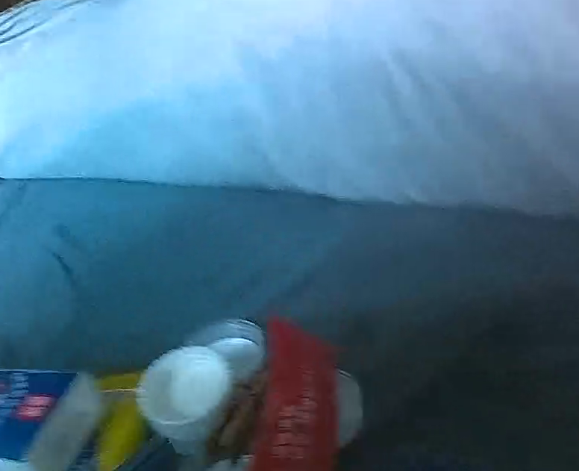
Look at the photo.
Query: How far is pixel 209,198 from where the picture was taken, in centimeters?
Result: Around 42.0 centimeters
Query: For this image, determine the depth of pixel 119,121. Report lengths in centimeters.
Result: Around 46.4 centimeters
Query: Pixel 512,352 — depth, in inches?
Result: Around 8.8 inches
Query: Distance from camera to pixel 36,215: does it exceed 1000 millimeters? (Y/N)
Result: N
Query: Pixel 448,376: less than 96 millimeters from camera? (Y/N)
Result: N
